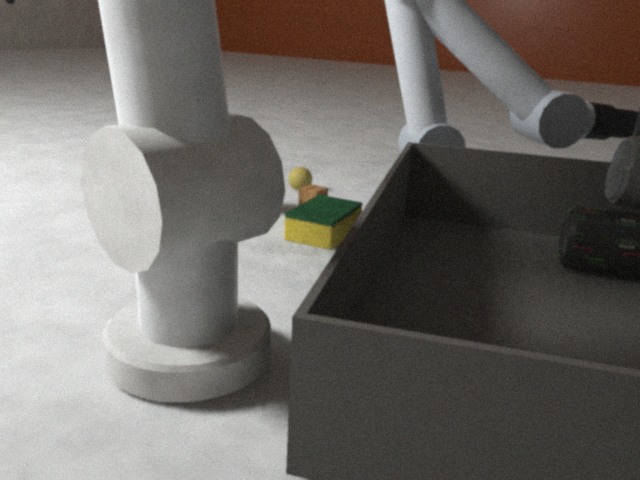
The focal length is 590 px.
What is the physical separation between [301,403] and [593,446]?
0.173 metres

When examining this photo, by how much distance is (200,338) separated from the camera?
48.1 centimetres

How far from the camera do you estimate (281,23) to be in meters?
4.429

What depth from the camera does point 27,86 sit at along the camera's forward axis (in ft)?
7.100

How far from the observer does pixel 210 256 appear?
0.462 m

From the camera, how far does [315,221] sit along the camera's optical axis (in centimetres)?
78.9

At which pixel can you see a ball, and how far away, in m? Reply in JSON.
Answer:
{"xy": [299, 178], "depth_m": 1.030}

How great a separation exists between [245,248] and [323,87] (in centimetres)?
198.3

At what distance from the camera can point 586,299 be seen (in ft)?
2.242

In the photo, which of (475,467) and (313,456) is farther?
(313,456)

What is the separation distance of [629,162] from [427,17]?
37.2 cm

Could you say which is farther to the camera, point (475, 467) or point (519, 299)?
point (519, 299)

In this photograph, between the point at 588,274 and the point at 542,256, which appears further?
the point at 542,256

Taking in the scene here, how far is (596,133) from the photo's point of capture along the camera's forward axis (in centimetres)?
98.1

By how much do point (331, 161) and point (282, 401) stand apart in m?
0.864

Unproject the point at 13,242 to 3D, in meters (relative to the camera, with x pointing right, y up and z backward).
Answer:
(-0.394, -0.003, -0.763)

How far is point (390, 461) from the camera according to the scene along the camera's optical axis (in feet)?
1.238

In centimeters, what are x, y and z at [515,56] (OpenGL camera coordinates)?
(30.0, 28.1, -91.0)
